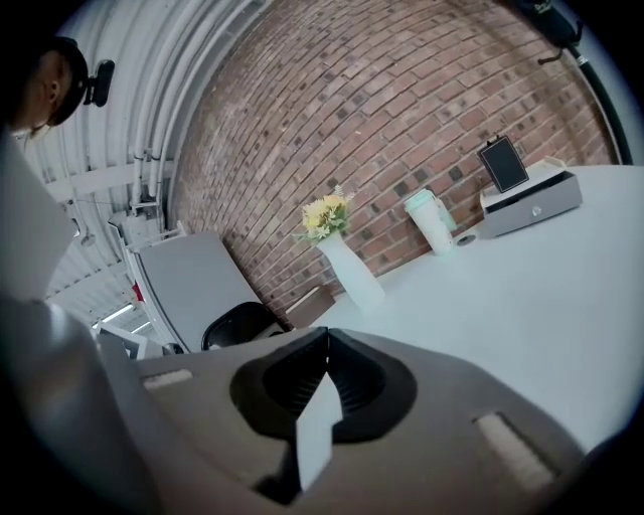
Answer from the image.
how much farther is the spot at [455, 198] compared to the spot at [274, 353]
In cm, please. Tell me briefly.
The extra depth of the spot at [455, 198] over the spot at [274, 353] is 32.8 cm.
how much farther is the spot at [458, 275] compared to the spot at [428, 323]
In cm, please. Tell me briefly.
The extra depth of the spot at [458, 275] over the spot at [428, 323] is 3.8 cm.
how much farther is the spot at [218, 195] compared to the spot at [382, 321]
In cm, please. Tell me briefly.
The extra depth of the spot at [218, 195] over the spot at [382, 321] is 54.4 cm.
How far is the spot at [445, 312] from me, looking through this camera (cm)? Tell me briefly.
From the viewpoint of this photo, the spot at [445, 312] is 23.6 cm away.
